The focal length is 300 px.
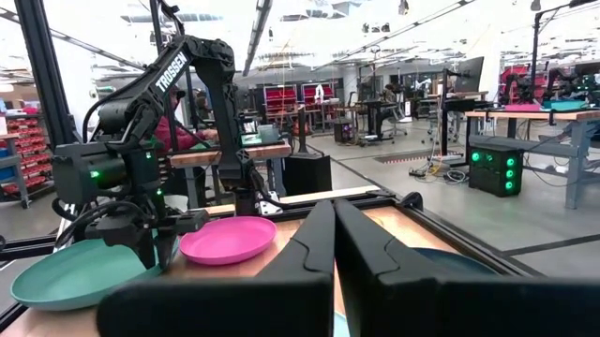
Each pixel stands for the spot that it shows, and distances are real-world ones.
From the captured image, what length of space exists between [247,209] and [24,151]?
392.6cm

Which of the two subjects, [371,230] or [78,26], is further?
[78,26]

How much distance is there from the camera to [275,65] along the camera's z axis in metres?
5.24

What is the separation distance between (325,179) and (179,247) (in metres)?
2.71

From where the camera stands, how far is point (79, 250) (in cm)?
57.7

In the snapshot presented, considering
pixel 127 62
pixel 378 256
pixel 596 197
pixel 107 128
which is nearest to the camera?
pixel 378 256

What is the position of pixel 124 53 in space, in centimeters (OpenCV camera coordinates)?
(-249.1, -162.5, 422.7)

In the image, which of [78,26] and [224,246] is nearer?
[224,246]

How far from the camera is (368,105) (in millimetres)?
5567

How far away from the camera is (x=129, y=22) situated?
424.9cm

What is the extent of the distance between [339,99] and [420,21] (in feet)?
6.11

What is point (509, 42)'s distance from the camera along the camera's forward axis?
451.6cm

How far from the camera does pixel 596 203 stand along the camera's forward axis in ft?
9.97

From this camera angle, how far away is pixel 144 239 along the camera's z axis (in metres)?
0.46

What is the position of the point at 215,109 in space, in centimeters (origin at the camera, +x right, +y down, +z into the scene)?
(-18.3, -12.8, 64.5)

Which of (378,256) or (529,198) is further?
(529,198)

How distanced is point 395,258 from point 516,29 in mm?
5768

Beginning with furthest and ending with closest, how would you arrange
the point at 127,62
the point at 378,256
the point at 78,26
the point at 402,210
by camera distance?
the point at 127,62, the point at 78,26, the point at 402,210, the point at 378,256

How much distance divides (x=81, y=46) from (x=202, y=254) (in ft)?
14.76

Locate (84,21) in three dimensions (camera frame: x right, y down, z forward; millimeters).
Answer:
(-2722, -1865, 3768)

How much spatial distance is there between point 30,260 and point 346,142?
5598mm

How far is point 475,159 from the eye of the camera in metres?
3.73

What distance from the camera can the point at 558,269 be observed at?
2046 millimetres
